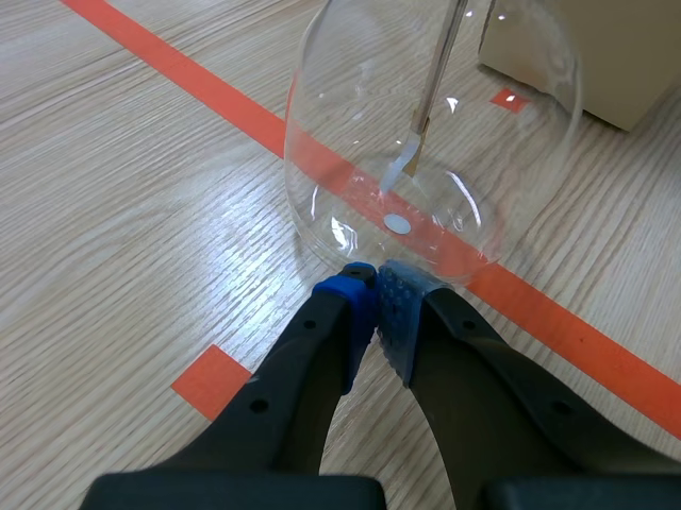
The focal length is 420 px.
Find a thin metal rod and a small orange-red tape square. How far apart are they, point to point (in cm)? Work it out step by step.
Thin metal rod: pixel (447, 48), depth ≈ 12.1 cm
Small orange-red tape square: pixel (212, 381), depth ≈ 14.4 cm
Difference in the image plane ≈ 12.8 cm
Depth difference = 14.4 - 12.1 = 2.3 cm
Straight-line distance = √(difference in the image plane² + depth difference²) = √(12.8² + 2.3²) = 13.0 cm
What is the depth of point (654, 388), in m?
0.15
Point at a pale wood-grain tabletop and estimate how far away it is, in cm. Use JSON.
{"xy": [128, 203], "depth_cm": 18.2}
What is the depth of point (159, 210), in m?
0.18
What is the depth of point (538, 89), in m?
0.24
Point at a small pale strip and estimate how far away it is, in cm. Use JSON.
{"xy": [398, 167], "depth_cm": 20.1}
